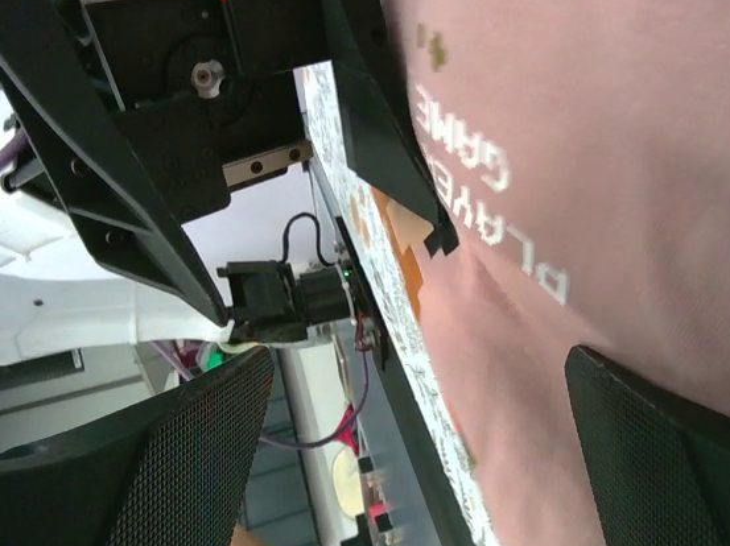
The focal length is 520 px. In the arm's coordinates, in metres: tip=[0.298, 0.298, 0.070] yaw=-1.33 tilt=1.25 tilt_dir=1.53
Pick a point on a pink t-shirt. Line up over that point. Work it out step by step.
Pink t-shirt: at (631, 128)
Spot straight below the gripper: (529, 330)
Gap right in the image ≈ 0.029 m
Gap up in the image ≈ 0.071 m
Image right, in the arm's axes = (cos(yaw), sin(yaw)) = (cos(-1.33), sin(-1.33)) = (0.238, -0.971)
Image up, in the arm's axes = (-sin(yaw), cos(yaw)) = (0.971, 0.238)
Move = gap right × image right + gap up × image up = 0.029 × (0.238, -0.971) + 0.071 × (0.971, 0.238) = (0.076, -0.011) m
New position = tip + move = (0.298, 0.298) + (0.076, -0.011) = (0.374, 0.287) m
Distance to move = √(0.076² + (-0.011)²) = 0.077 m
Lined up before the move (within 0.02 m)? 0.077 ≥ 0.02, so no
